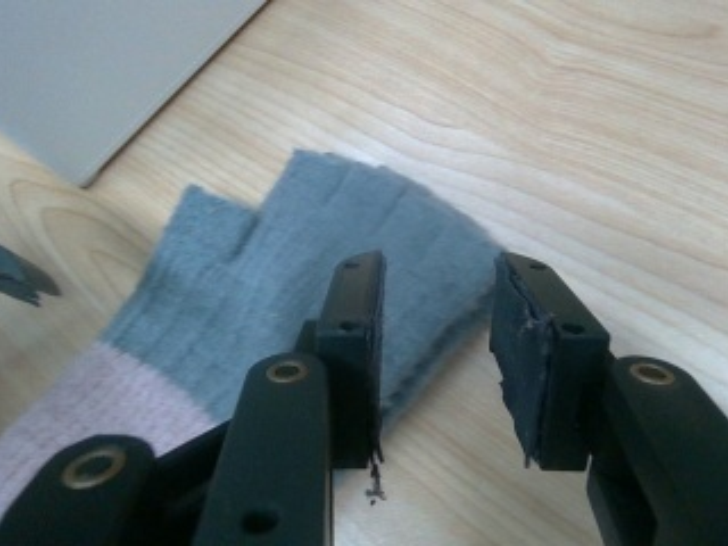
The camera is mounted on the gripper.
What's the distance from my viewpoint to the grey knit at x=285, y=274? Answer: Approximately 171 mm.
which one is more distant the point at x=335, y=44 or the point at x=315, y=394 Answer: The point at x=335, y=44.
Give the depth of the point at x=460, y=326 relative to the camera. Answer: Approximately 160 mm.
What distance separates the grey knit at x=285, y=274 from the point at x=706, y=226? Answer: Approximately 148 mm.
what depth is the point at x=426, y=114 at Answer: Approximately 209 mm.
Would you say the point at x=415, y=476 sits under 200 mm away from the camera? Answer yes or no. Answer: Yes.
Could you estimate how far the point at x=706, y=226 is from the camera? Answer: Approximately 166 mm.
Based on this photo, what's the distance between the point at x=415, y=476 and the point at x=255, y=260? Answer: Approximately 89 mm.
